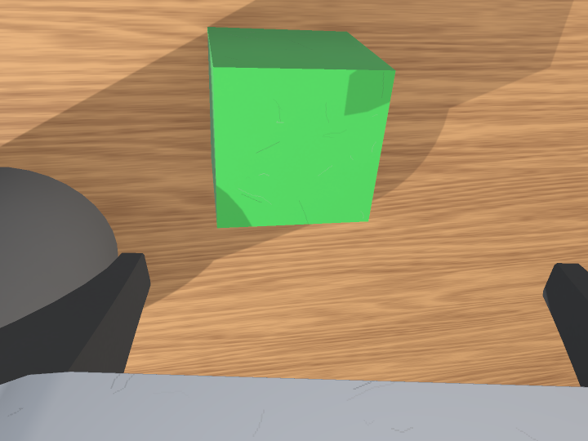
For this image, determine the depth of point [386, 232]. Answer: about 9.0 inches
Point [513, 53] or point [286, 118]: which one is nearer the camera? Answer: point [286, 118]
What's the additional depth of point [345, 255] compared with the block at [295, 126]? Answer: about 3.8 inches
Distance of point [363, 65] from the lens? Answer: about 5.3 inches
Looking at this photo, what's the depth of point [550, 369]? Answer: about 12.6 inches
